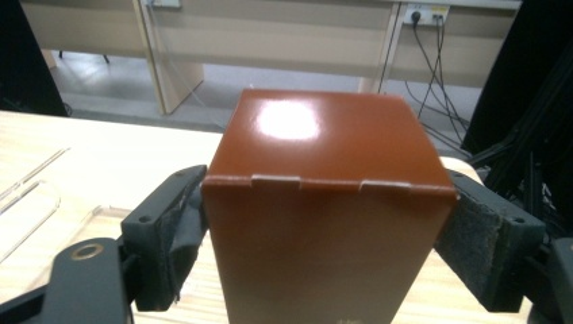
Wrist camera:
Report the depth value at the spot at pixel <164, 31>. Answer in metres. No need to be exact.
1.39

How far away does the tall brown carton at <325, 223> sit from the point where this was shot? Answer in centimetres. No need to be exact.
6

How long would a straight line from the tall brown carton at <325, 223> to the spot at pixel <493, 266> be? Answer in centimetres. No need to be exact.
4

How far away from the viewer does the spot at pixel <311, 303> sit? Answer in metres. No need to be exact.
0.07

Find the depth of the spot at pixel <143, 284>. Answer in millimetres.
66

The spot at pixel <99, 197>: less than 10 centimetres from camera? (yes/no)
no

